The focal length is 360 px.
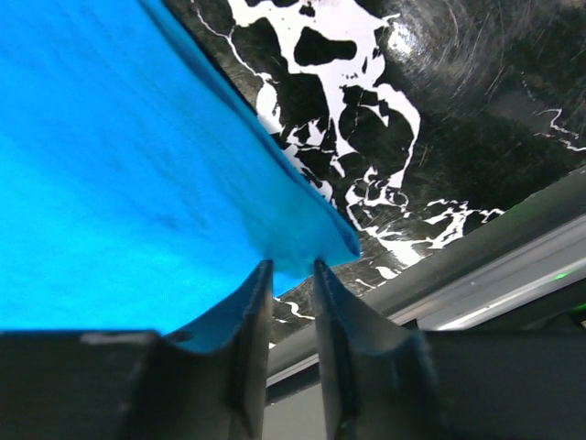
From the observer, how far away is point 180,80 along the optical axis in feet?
0.36

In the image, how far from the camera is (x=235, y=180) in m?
0.13

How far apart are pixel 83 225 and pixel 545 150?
0.18 meters

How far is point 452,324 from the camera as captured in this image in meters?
0.18

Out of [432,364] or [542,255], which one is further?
[542,255]

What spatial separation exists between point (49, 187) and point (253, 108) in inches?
3.53

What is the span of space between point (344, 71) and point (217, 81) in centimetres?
3.9

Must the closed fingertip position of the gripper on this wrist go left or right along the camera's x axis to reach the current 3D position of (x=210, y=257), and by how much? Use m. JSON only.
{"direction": "left", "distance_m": 0.036}

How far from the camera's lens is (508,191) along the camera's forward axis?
127mm

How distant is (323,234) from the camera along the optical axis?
141 millimetres

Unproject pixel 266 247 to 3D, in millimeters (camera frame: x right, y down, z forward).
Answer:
(-12, 10, 149)

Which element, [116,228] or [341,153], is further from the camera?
[116,228]

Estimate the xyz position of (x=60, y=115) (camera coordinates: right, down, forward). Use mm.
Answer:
(-80, -37, 121)

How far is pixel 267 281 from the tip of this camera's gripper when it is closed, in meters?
0.02

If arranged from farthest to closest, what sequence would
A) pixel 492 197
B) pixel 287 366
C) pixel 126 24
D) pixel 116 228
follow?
pixel 287 366
pixel 116 228
pixel 492 197
pixel 126 24

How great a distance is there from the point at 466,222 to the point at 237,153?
9.0 centimetres

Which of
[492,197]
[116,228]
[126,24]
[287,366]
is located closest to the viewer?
[126,24]

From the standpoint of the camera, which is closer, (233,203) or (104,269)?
(233,203)

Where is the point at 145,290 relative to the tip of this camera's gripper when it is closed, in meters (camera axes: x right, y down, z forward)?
(-0.073, 0.013, 0.026)

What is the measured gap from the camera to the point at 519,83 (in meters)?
0.10

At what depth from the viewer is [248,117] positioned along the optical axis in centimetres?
11.6

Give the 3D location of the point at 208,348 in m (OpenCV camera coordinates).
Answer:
(-0.016, 0.023, 0.066)

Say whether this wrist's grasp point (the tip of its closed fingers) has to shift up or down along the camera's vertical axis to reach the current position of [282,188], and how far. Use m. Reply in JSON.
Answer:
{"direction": "up", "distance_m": 0.032}

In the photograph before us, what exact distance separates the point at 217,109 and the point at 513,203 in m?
0.11

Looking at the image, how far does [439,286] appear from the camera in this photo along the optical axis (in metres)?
0.18

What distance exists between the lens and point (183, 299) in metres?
0.18

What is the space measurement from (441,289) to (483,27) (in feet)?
0.41
